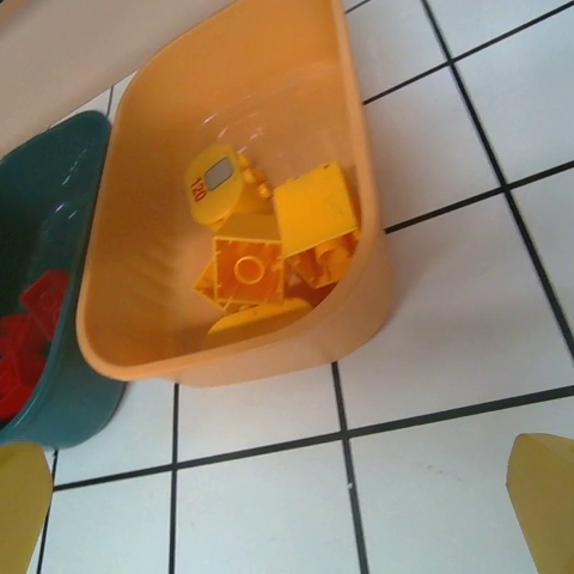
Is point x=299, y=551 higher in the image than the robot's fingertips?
no
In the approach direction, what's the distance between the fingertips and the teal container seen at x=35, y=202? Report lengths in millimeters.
about 337 millimeters
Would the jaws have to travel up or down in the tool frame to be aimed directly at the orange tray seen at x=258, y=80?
up
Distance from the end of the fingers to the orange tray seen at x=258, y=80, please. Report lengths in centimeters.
about 30.9 centimeters
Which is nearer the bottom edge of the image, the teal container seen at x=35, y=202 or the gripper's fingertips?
the gripper's fingertips
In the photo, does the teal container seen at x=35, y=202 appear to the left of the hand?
yes
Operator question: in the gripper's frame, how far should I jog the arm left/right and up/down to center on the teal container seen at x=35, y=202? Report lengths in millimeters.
206 millimeters to the left, 42 millimeters down
